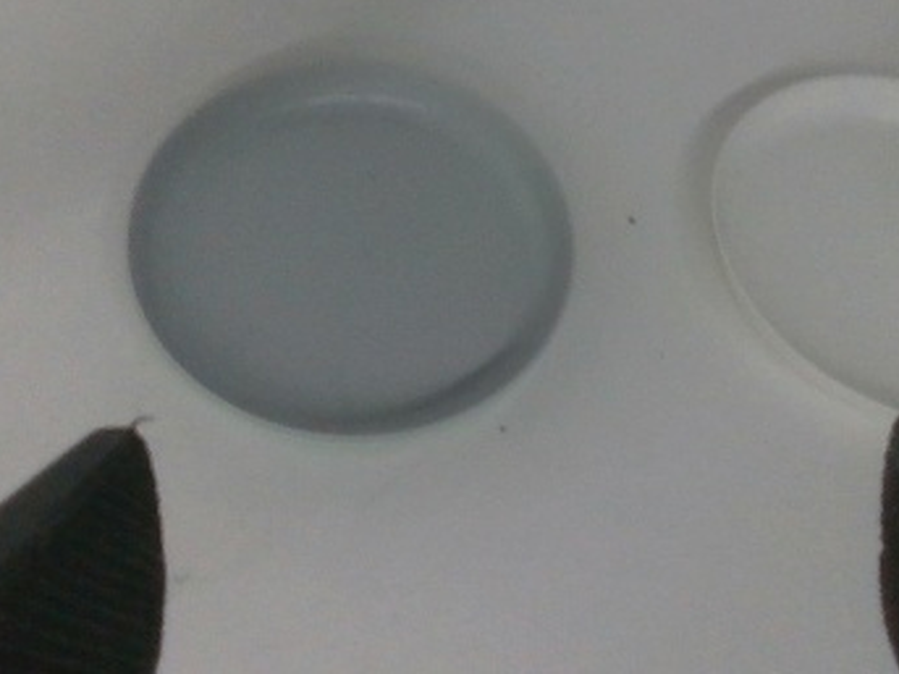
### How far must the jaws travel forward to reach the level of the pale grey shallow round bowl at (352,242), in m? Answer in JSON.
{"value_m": 0.391}

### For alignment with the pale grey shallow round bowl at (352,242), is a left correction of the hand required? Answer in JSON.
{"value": true}

